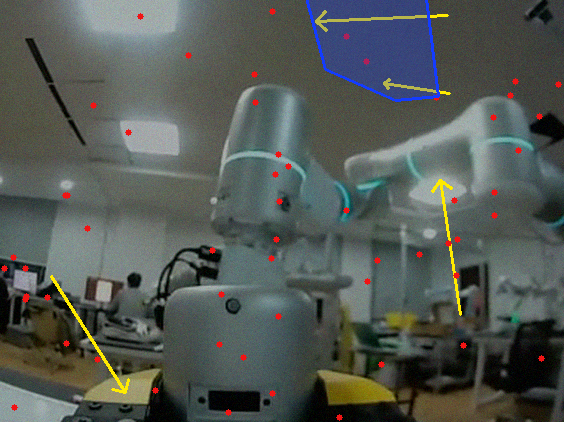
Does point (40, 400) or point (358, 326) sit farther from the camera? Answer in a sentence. Of point (40, 400) and point (358, 326), the more distant from the viewpoint is point (358, 326).
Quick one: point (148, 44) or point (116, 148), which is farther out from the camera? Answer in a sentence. Between point (148, 44) and point (116, 148), the one that lies farther from the camera is point (116, 148).
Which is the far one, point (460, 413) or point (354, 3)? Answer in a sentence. Ranking point (460, 413) and point (354, 3) by depth, the farther comes out as point (460, 413).
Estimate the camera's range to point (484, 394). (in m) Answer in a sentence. The camera sees point (484, 394) at a depth of 2.43 m.
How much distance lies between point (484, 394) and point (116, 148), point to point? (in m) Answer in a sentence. The distance separating point (484, 394) and point (116, 148) is roughly 4.98 m.
